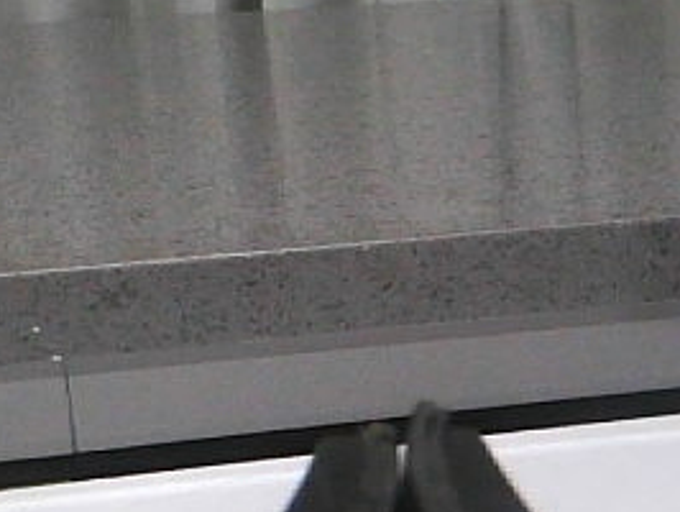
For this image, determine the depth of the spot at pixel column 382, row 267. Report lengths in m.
The camera sees the spot at pixel column 382, row 267 at a depth of 0.519 m.
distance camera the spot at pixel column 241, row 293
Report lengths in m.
Seen from the camera, the spot at pixel column 241, row 293 lies at a depth of 0.516 m.
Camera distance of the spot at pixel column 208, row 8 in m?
Measured from the camera, the spot at pixel column 208, row 8 is 1.120 m away.
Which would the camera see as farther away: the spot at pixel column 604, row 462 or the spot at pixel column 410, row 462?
Given the spot at pixel column 604, row 462 and the spot at pixel column 410, row 462, the farther one from the lens is the spot at pixel column 604, row 462.
